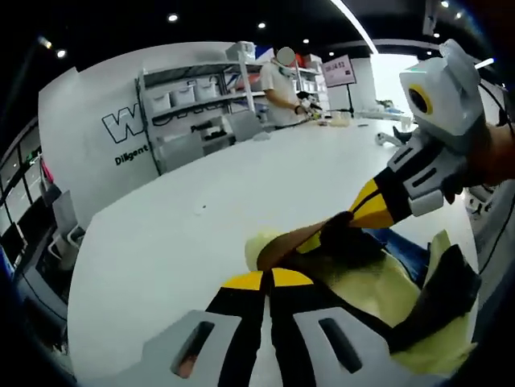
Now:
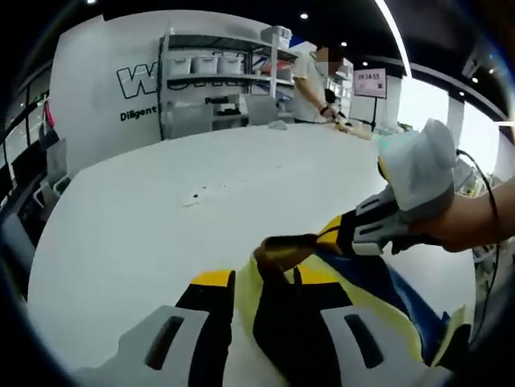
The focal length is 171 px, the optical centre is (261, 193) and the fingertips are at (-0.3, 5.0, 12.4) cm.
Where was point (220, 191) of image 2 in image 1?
[223, 205]
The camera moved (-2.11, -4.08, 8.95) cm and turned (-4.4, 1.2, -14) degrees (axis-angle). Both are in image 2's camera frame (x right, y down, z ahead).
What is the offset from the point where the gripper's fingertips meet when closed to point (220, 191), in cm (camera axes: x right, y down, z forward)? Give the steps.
Match in image 1: (223, 205)
Lens distortion: small
Corrected for the turn = (223, 205) rotated by (4.4, -1.2, 14) degrees = (219, 182)
Disparity in y = 182 − 191 = -9 px, too small to triangulate
Depth by eye ≈ 33.2 cm
Right of the camera ≈ -8.1 cm
Down from the camera ≈ -0.3 cm
From the fingertips = (right, down, depth) − fingertips = (-8.1, -0.3, 33.2) − (-0.3, 5.0, 12.4) = (-7.8, -5.3, 20.8) cm
If I closed now, would that point be between the fingertips? no
